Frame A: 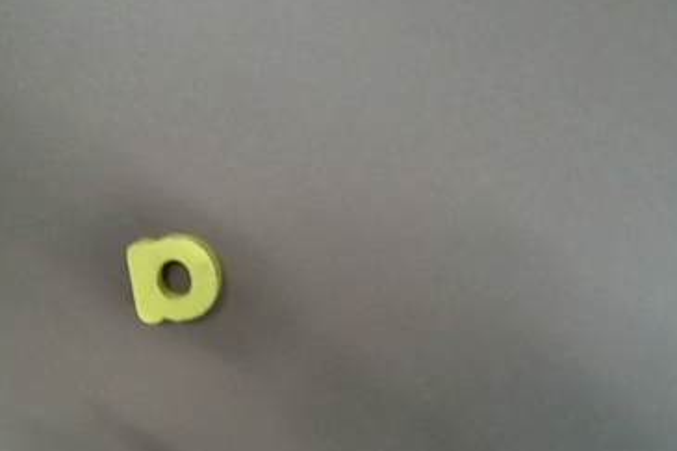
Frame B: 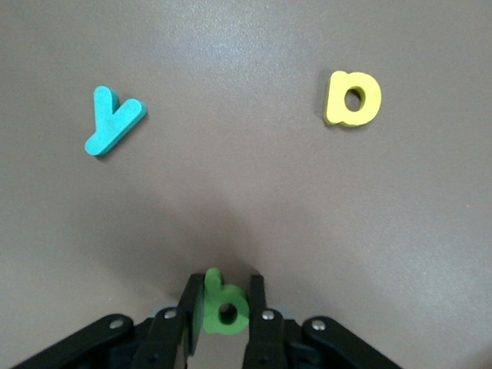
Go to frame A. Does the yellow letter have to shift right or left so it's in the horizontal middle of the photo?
right
